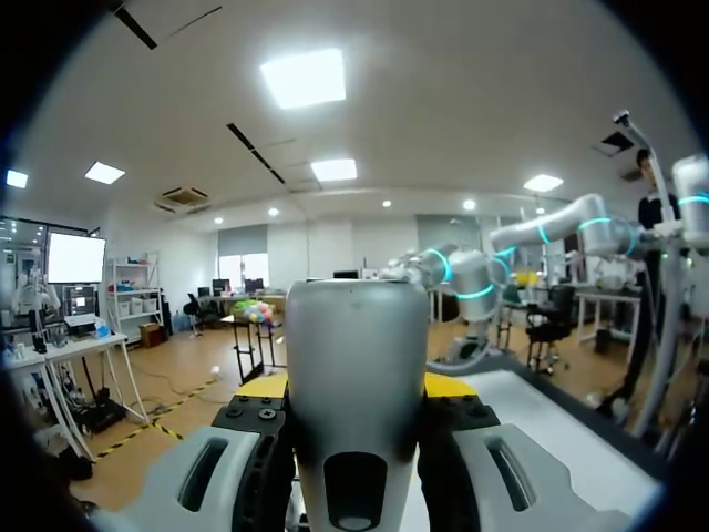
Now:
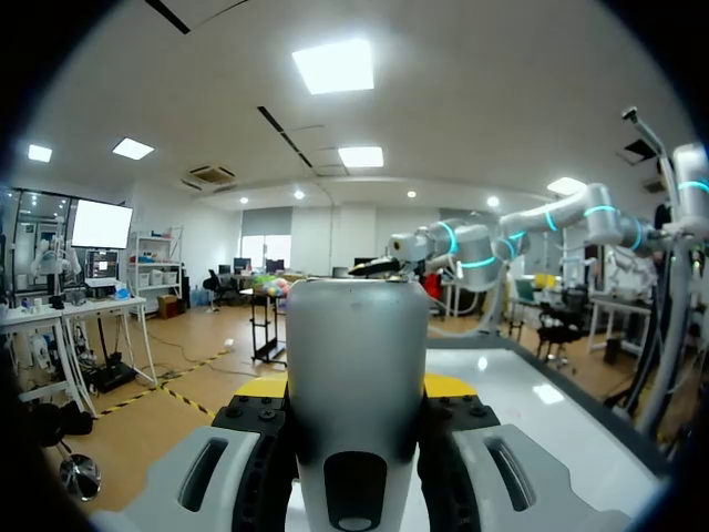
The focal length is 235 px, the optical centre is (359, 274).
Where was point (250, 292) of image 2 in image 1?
[232, 319]
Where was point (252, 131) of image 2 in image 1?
[222, 150]
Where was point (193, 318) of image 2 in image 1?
[176, 345]
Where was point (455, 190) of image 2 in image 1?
[431, 196]
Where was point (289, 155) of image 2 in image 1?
[261, 173]
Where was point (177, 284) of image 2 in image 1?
[158, 311]
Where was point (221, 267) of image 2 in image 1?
[200, 290]
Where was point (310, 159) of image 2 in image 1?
[283, 175]
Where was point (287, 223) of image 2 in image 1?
[263, 241]
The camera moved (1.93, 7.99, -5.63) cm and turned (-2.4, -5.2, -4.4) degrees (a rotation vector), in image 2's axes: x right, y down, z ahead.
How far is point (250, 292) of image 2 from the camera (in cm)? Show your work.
In image 1: (232, 319)
Lens distortion: too large to triangulate
Depth by eye ≈ 216.3 cm
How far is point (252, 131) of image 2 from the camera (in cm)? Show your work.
In image 1: (222, 150)
Lens distortion: too large to triangulate
Depth by eye ≈ 223.2 cm
